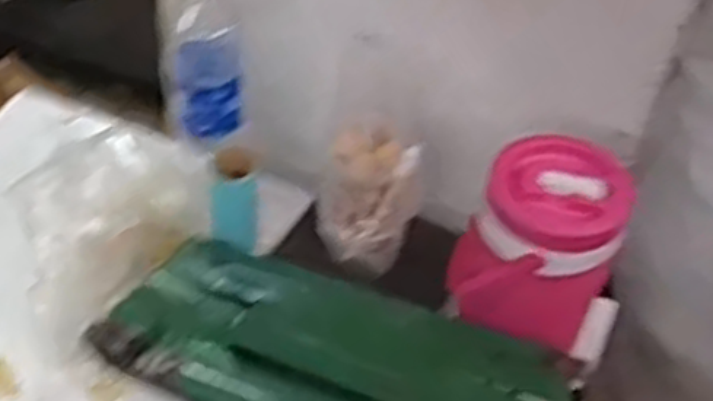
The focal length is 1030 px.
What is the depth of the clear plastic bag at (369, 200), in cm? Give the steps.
Opposite edges: (369, 126), (370, 276)
Physical span ≈ 17.2 cm
Span in the image = √((370 - 369)² + (276 - 126)²) = 150 px
Depth = focal length × physical span / span in the image = 1030 × 17.2 / 150 = 118.1 cm
